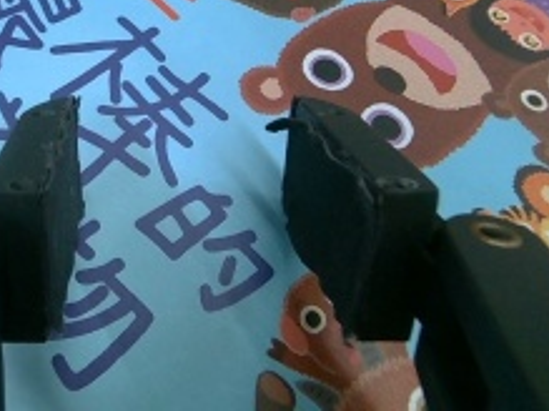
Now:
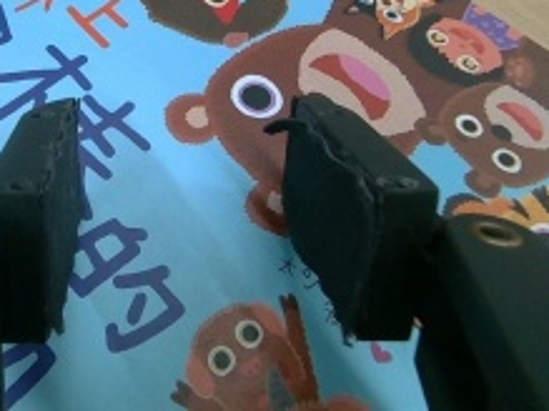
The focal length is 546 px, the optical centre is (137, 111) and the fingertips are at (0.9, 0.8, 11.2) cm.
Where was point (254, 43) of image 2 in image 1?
[321, 18]
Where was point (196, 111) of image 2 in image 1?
[270, 83]
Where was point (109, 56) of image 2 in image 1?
[180, 28]
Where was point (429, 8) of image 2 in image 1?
out of view
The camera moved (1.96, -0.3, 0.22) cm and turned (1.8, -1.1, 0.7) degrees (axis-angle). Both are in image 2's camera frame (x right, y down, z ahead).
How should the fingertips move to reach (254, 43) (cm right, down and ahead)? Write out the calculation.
Match in image 1: (321, 18)
Lens distortion: small
With the camera's turn undone = (321, 18) rotated by (-1.8, 1.1, -0.7) degrees = (331, 33)
Parallax in x = 331 − 254 = 77 px
Pixels from centre = 331 − 137 = 194 px
Depth = (focal length × move right − pixels from centre × move ahead) ÷ parallax = (546 × 1.96 − 194 × 0.22) ÷ 77 = (1070.16 − 42.68) ÷ 77 = 1027.48 ÷ 77 = 13.3 cm
Right of the camera = (x − centre x) × depth ÷ focal length = (254 − 137) × 13.3 ÷ 546 = 2.9 cm
Down from the camera = (y − centre y) × depth ÷ focal length = (43 − 111) × 13.3 ÷ 546 = -1.7 cm
From the fingertips = (right, down, depth) − fingertips = (2.9, -1.7, 13.3) − (0.9, 0.8, 11.2) = (2.0, -2.5, 2.1) cm
Would the fingertips close on that exact spot? no
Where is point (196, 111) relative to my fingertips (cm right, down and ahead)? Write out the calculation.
Match in image 1: (270, 83)
Lens distortion: small
With the camera's turn undone = (270, 83) rotated by (-1.8, 1.1, -0.7) degrees = (281, 98)
Parallax in x = 281 − 196 = 85 px
Pixels from centre = 281 − 137 = 144 px
Depth = (focal length × move right − pixels from centre × move ahead) ÷ parallax = (546 × 1.96 − 144 × 0.22) ÷ 85 = (1070.16 − 31.68) ÷ 85 = 1038.48 ÷ 85 = 12.2 cm
Right of the camera = (x − centre x) × depth ÷ focal length = (196 − 137) × 12.2 ÷ 546 = 1.3 cm
Down from the camera = (y − centre y) × depth ÷ focal length = (111 − 111) × 12.2 ÷ 546 = 0.0 cm
From the fingertips = (right, down, depth) − fingertips = (1.3, 0.0, 12.2) − (0.9, 0.8, 11.2) = (0.4, -0.8, 1.0) cm
Would the fingertips close on that exact spot? maybe
